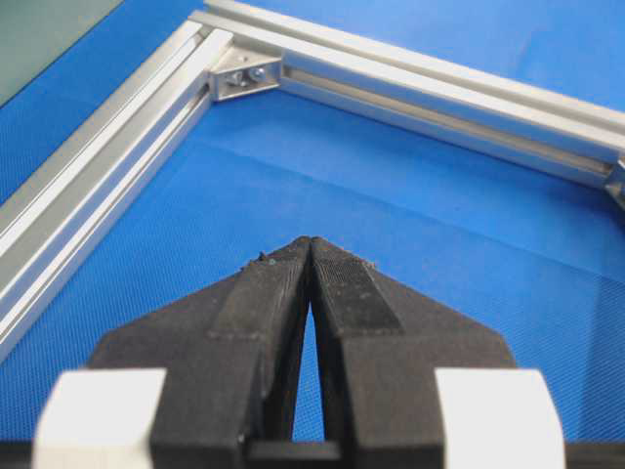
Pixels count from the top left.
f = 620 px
(1) Of the point at (126,305) and the point at (327,170), which one is farther from the camera?
Solution: The point at (327,170).
(2) How much is the distance from the point at (248,67) to the point at (232,314)? A rough figure will do. Spell it out.
Solution: Two hundred fifty-eight millimetres.
(3) Report the depth value at the point at (433,277). A rough figure will do. Spell it out.
Solution: Two hundred seventy-one millimetres.
(4) How long would a straight line from the point at (433,277) to the point at (18,210) be? A rough figure will do. Spell it out.
Solution: One hundred seventy-four millimetres.
(5) Say the depth of the point at (193,284). A rough figure will do. Spell it out.
Solution: Two hundred sixty-one millimetres.
(6) camera to the point at (248,67) distance pls
A rough figure will do. Spell it out.
Solution: Three hundred twenty-seven millimetres.
(7) Depth of the point at (232,314) from the viewer? A rough figure will do. Spell it out.
Solution: Eighty-eight millimetres.
